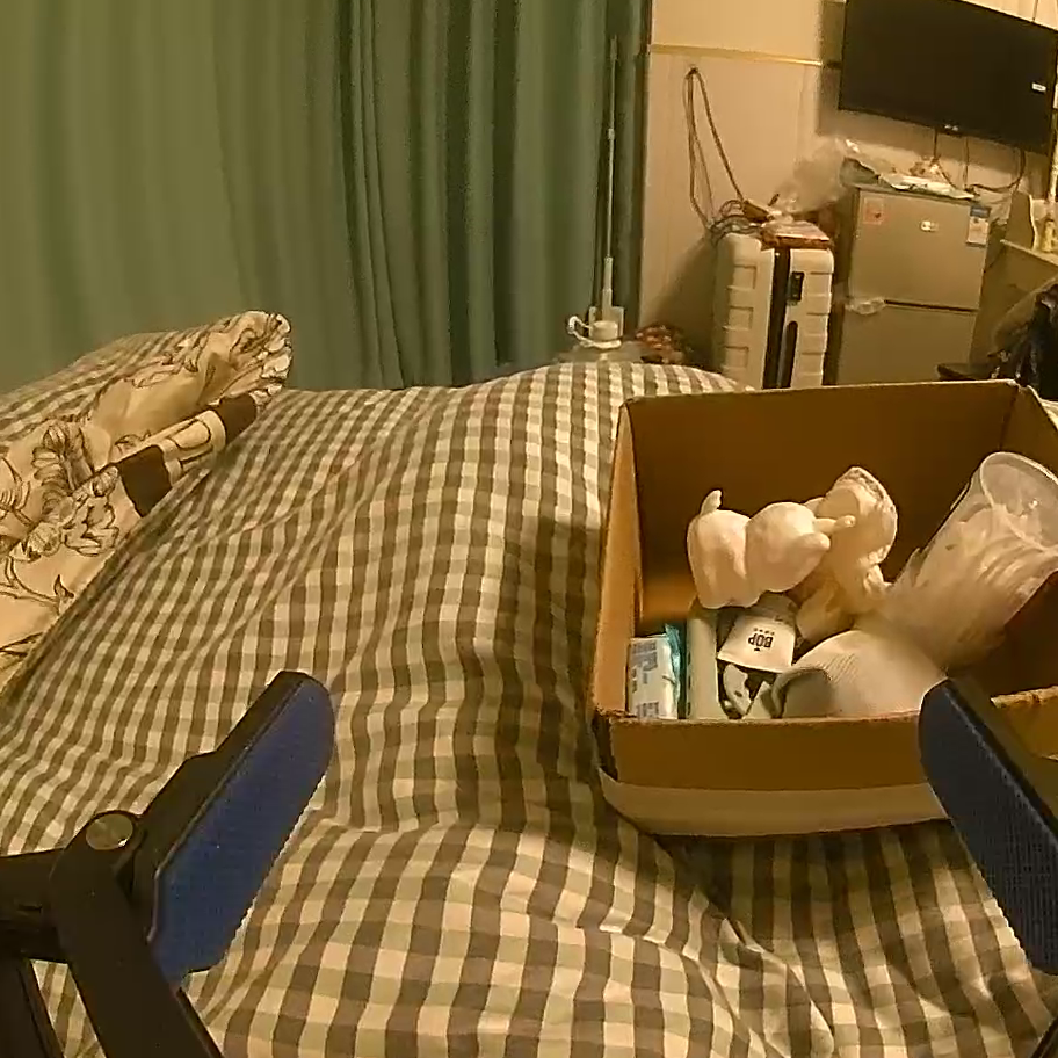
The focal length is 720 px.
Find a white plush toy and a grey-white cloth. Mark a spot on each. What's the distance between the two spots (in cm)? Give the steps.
White plush toy: at (758, 555), depth ≈ 30.9 cm
Grey-white cloth: at (475, 979), depth ≈ 17.3 cm
Gap in the image plane ≈ 15.6 cm
Depth gap = 30.9 − 17.3 = 13.6 cm
Straight-line distance = √(gap in the image plane² + depth gap²) = √(15.6² + 13.6²) = 20.7 cm
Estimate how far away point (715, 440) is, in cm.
35.9
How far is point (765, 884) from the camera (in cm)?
25.9
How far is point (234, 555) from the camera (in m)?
0.421
